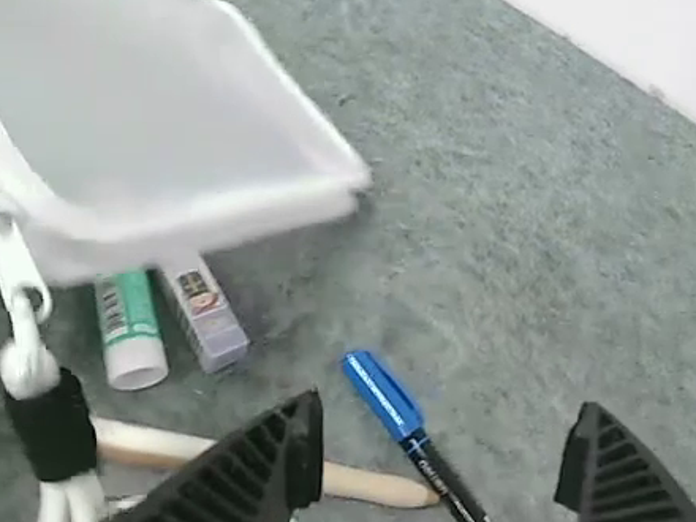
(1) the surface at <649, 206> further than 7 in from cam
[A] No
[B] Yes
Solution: B
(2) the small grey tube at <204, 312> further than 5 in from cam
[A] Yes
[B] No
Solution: A
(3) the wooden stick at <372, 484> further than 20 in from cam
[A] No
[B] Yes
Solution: A
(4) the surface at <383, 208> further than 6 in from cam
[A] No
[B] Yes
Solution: B
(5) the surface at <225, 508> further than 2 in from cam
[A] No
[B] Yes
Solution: B
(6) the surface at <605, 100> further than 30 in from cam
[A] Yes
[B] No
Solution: B
